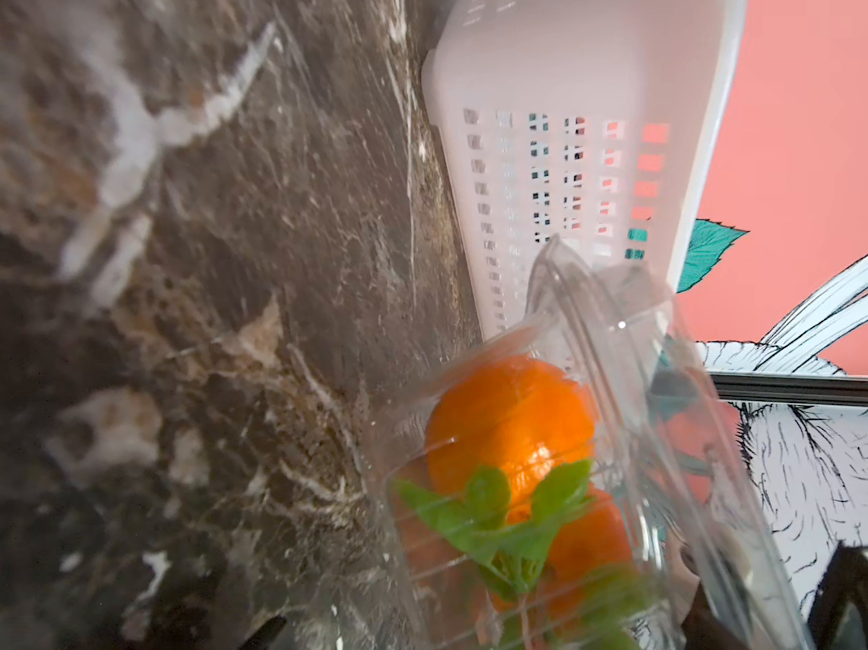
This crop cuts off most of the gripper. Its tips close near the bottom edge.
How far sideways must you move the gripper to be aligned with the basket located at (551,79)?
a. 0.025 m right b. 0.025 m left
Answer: a.
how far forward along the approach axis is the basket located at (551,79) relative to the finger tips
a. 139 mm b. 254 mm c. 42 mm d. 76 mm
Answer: a.
